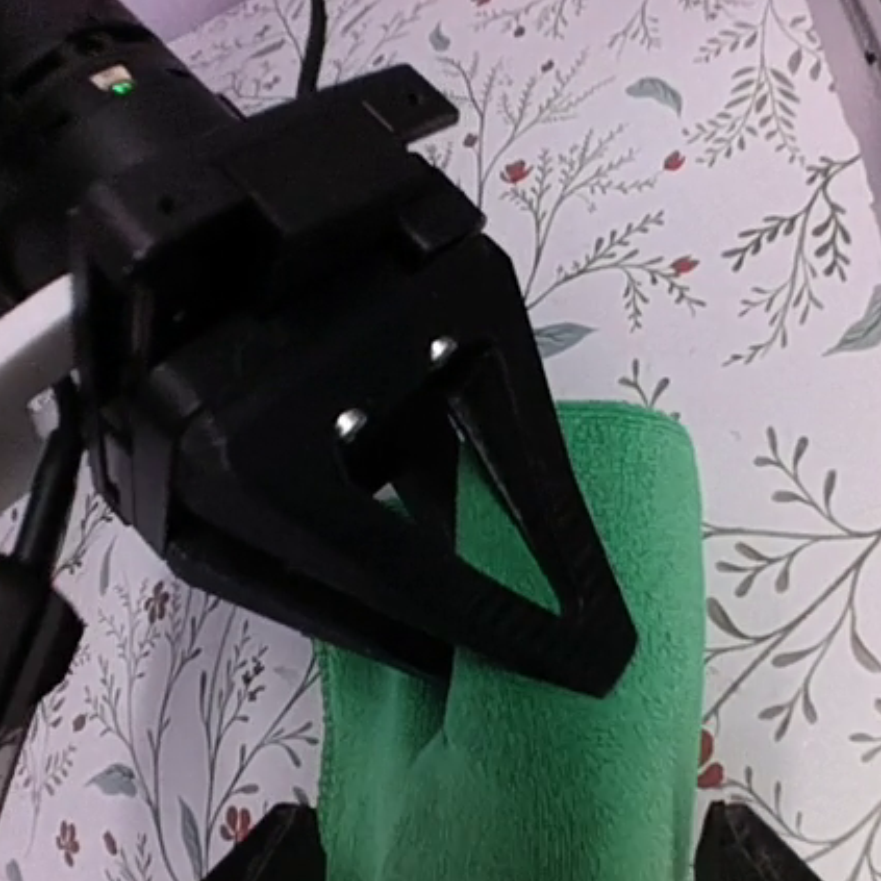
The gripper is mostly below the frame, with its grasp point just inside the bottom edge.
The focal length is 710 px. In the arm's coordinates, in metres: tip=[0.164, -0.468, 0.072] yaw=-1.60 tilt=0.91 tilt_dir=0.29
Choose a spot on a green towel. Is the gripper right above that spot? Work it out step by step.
Green towel: pixel (507, 815)
Going straight down, the gripper lands at: (544, 832)
Gap right in the image ~ -0.006 m
Gap up in the image ~ 0.003 m
Image right, in the arm's axes = (cos(yaw), sin(yaw)) = (cos(-1.60), sin(-1.60)) = (-0.029, -1.000)
Image up, in the arm's axes = (-sin(yaw), cos(yaw)) = (1.000, -0.029)
Move = gap right * image right + gap up * image up = -0.006 * (-0.029, -1.000) + 0.003 * (1.000, -0.029) = (0.003, 0.006) m
Goal = tip + move = (0.164, -0.468) + (0.003, 0.006) = (0.167, -0.462) m
Distance to move = sqrt(0.003**2 + 0.006**2) = 0.007 m
Lined up (within 0.02 m)? 0.007 < 0.02, so yes
